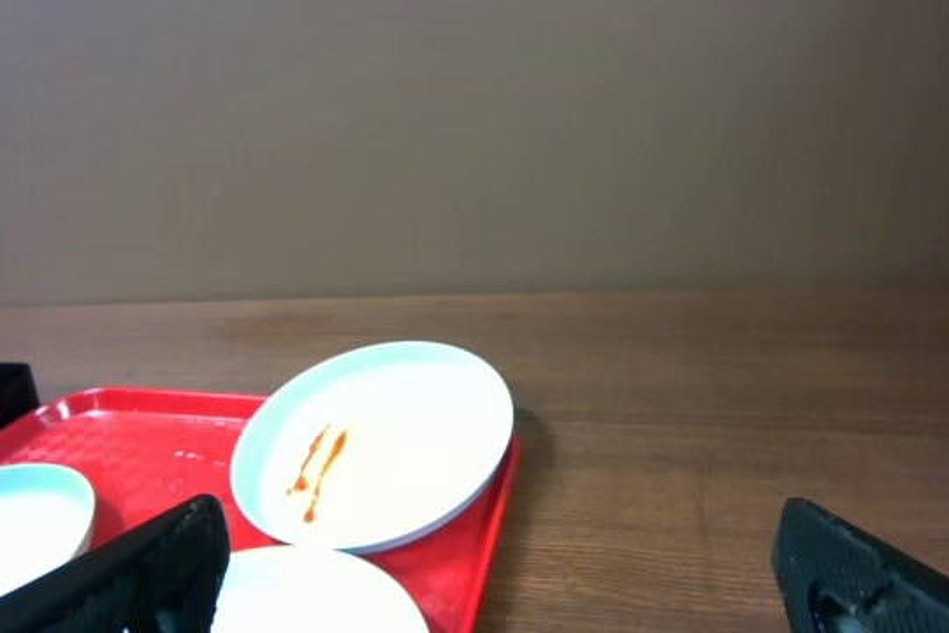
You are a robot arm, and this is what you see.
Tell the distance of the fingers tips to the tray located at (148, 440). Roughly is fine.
About 43 centimetres straight-line.
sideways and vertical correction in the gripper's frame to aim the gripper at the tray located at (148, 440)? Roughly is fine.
You'd move 27 centimetres left and 19 centimetres down.
